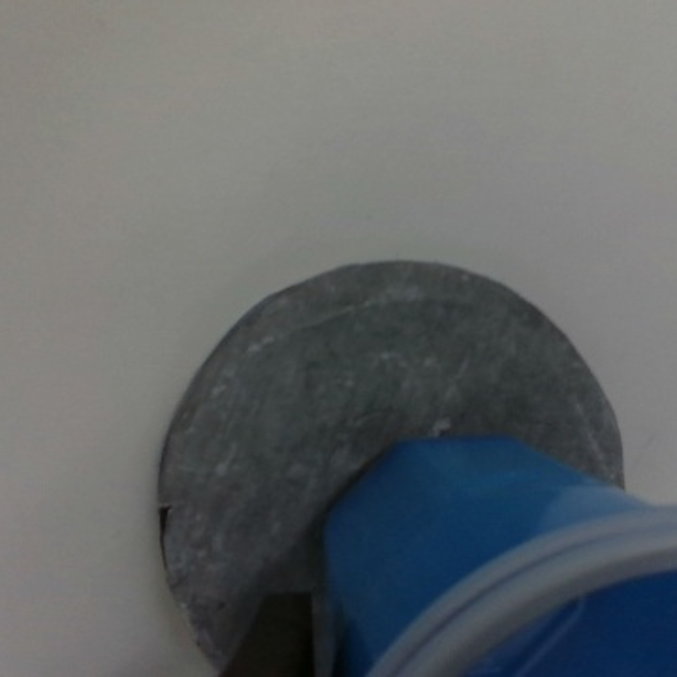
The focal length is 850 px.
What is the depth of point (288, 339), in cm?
15.5
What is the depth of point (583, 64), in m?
0.16
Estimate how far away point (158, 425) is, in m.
0.16
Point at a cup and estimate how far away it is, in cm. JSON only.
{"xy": [506, 546], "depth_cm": 14.1}
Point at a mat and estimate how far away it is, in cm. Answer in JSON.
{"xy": [298, 414], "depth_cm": 15.8}
